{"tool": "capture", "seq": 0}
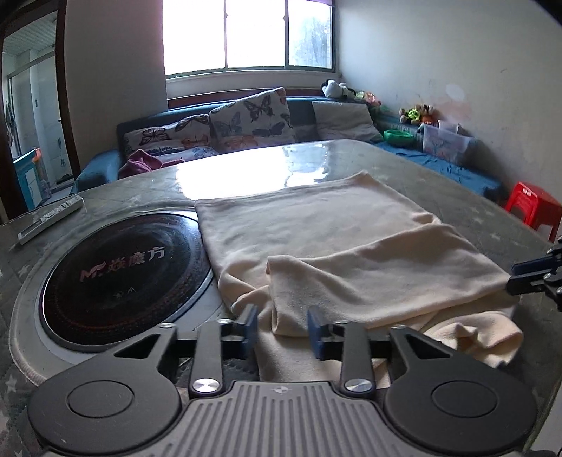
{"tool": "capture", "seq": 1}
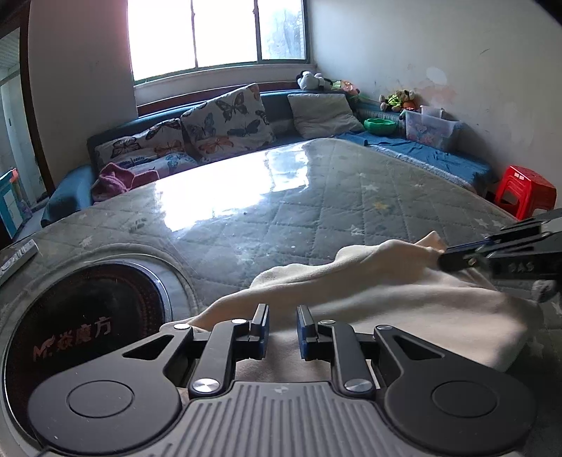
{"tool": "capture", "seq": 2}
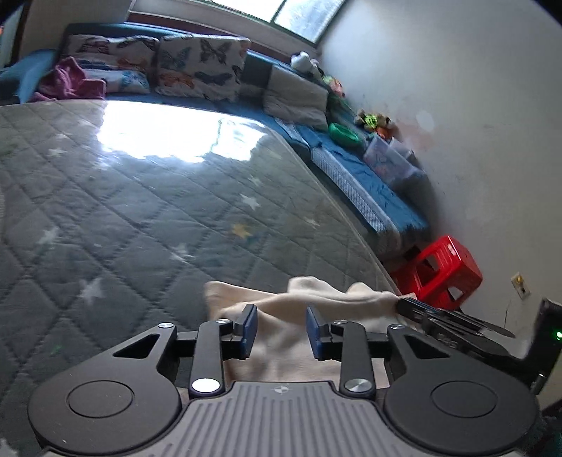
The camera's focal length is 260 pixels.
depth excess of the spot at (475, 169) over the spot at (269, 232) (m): 1.1
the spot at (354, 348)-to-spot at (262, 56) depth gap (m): 1.5
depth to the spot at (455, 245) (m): 1.2
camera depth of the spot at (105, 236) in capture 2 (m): 0.2
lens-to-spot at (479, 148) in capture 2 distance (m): 1.3
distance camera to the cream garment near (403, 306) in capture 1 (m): 0.2
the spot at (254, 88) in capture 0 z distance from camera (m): 2.2
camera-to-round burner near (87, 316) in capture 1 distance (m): 0.2
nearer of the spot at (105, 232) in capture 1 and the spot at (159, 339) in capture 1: spot at (159, 339) in capture 1
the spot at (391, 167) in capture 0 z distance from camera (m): 0.5
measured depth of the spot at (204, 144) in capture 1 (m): 1.6
